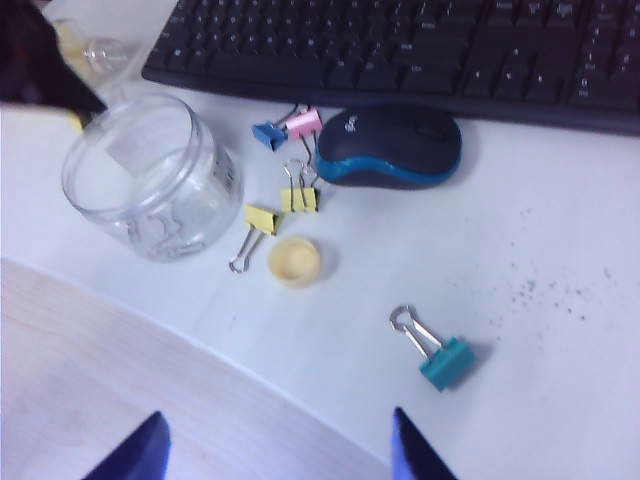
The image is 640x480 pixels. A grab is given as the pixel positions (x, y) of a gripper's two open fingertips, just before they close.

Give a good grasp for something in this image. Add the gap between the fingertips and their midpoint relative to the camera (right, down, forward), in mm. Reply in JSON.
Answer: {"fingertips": [[264, 289], [329, 238]], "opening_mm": 54, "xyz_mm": [-19, 17, 295]}

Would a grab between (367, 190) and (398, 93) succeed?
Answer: Yes

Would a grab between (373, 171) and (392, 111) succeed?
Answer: No

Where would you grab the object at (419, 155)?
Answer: [[371, 193], [389, 95]]

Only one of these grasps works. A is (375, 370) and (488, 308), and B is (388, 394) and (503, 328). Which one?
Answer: B

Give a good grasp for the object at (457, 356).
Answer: [[403, 411], [488, 319]]

